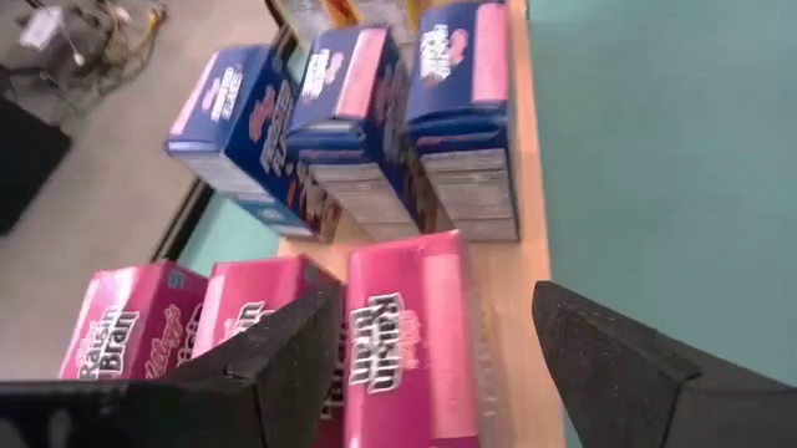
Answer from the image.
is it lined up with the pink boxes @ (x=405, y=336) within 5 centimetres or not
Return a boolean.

true

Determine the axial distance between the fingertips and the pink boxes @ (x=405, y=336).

10 millimetres

